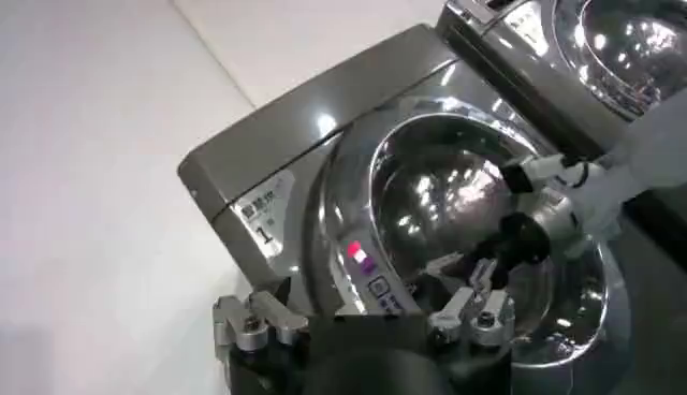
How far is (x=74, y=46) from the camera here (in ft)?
5.018

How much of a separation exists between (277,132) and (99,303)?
98.9 centimetres

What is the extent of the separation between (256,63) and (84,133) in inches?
29.55

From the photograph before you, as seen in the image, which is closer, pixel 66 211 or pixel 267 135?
pixel 267 135

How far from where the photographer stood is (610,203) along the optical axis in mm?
445

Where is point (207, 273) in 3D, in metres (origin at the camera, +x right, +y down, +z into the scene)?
(-0.473, 0.267, 1.252)

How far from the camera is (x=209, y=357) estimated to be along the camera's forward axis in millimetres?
1158

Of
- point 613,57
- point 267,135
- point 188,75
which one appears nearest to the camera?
point 267,135

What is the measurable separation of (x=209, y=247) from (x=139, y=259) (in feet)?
0.797

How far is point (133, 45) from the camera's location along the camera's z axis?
1.562m

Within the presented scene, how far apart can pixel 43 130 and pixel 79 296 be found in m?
0.693

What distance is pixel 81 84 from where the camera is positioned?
146.8cm

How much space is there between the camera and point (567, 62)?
842 millimetres

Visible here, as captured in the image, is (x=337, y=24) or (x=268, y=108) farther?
(x=337, y=24)

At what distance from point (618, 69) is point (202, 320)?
149.7 cm

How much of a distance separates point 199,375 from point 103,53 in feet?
4.566

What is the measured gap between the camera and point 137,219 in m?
1.291

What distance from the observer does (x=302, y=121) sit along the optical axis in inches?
26.28

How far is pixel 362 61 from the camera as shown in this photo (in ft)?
2.419

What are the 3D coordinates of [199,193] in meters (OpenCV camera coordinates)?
(-0.252, -0.007, 0.628)

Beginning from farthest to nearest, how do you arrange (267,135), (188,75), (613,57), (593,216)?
(188,75) → (613,57) → (267,135) → (593,216)

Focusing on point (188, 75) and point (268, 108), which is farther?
point (188, 75)

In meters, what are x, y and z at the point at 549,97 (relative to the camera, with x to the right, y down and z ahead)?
(0.483, -0.234, 0.817)
